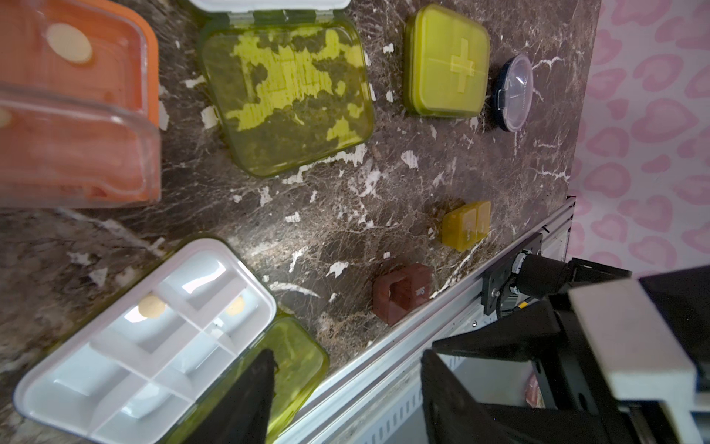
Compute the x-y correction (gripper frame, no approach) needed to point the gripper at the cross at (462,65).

right: 97 mm, up: 103 mm

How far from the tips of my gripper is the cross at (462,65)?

around 227 mm

